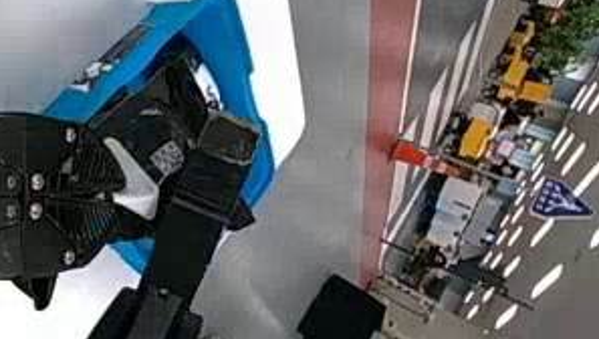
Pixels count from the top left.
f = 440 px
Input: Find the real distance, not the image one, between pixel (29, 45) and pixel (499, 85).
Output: About 9.37 m.
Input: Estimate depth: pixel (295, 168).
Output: About 2.87 m.
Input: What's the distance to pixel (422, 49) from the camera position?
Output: About 4.39 m.
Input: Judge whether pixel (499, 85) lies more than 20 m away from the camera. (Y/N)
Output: N.
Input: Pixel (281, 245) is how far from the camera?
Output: About 3.18 m.
